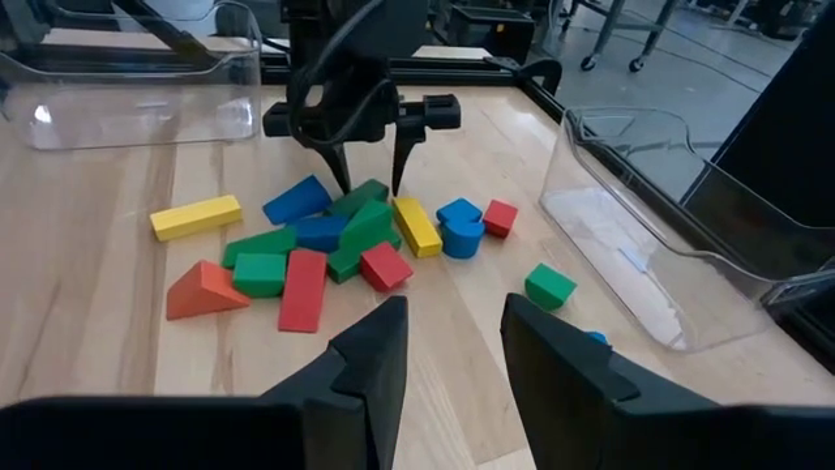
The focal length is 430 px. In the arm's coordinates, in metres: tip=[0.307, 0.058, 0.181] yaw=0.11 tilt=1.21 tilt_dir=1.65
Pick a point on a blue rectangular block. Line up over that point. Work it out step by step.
Blue rectangular block: pixel (303, 201)
Spot straight below the gripper: below the image
Gap right in the image: about -0.115 m
Gap up in the image: about 0.264 m
Image right, in the arm's axes = (cos(yaw), sin(yaw)) = (cos(0.11), sin(0.11)) = (0.994, 0.110)
Image up, in the arm's axes = (-sin(yaw), cos(yaw)) = (-0.110, 0.994)
Move = gap right * image right + gap up * image up = -0.115 * (0.994, 0.110) + 0.264 * (-0.110, 0.994) = (-0.143, 0.250) m
Goal = tip + move = (0.307, 0.058) + (-0.143, 0.250) = (0.164, 0.308) m
Length of the move = sqrt((-0.143)^2 + 0.250^2) = 0.288 m
Lined up already (within 0.02 m)? 0.288 >= 0.02, so no
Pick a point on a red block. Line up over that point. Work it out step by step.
Red block: pixel (303, 298)
Spot straight below the gripper: below the image
Gap right in the image: about -0.090 m
Gap up in the image: about 0.146 m
Image right, in the arm's axes = (cos(yaw), sin(yaw)) = (cos(0.11), sin(0.11)) = (0.994, 0.110)
Image up, in the arm's axes = (-sin(yaw), cos(yaw)) = (-0.110, 0.994)
Move = gap right * image right + gap up * image up = -0.090 * (0.994, 0.110) + 0.146 * (-0.110, 0.994) = (-0.106, 0.135) m
Goal = tip + move = (0.307, 0.058) + (-0.106, 0.135) = (0.201, 0.193) m
Length of the move = sqrt((-0.106)^2 + 0.135^2) = 0.172 m
Lined up already (within 0.02 m)? 0.172 >= 0.02, so no
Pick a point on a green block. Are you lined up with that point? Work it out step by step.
Green block: pixel (549, 287)
Spot straight below the gripper: below the image
Gap right in the image: about 0.115 m
Gap up in the image: about 0.179 m
Image right, in the arm's axes = (cos(yaw), sin(yaw)) = (cos(0.11), sin(0.11)) = (0.994, 0.110)
Image up, in the arm's axes = (-sin(yaw), cos(yaw)) = (-0.110, 0.994)
Move = gap right * image right + gap up * image up = 0.115 * (0.994, 0.110) + 0.179 * (-0.110, 0.994) = (0.095, 0.191) m
Goal = tip + move = (0.307, 0.058) + (0.095, 0.191) = (0.402, 0.249) m
Length of the move = sqrt(0.095^2 + 0.191^2) = 0.213 m
Lined up (within 0.02 m)? 0.213 >= 0.02, so no
